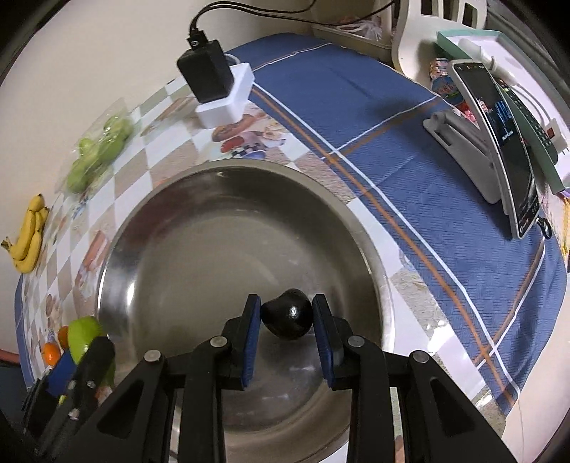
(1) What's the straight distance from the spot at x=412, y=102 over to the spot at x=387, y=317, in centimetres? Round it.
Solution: 24
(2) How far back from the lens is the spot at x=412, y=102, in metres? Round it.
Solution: 0.18
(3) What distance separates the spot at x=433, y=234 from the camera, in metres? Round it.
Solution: 0.14
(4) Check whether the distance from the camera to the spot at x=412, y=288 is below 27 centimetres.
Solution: yes
